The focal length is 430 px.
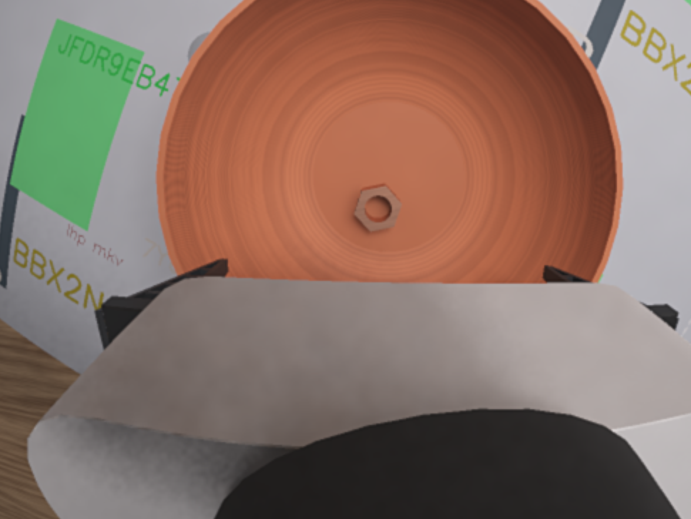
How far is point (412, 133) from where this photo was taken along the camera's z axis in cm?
19.3

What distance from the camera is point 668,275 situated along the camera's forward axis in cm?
21.1

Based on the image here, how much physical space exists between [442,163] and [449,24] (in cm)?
6.5

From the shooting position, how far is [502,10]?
13.6 cm

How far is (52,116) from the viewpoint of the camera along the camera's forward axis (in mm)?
202

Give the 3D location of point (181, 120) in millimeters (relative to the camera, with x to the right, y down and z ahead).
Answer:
(-62, -51, 148)

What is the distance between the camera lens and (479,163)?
19.4 cm

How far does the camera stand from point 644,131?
7.36 inches

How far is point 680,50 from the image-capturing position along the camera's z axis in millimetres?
170

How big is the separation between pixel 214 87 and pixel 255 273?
83 millimetres

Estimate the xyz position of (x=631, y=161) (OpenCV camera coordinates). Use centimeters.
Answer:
(15.4, -5.1, 19.3)

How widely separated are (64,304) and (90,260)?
0.042m

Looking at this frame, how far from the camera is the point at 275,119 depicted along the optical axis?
0.185 metres

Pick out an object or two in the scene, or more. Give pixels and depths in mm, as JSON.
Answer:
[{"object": "nut", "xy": [382, 220], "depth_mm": 199}, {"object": "bowl", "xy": [399, 114], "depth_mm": 191}]
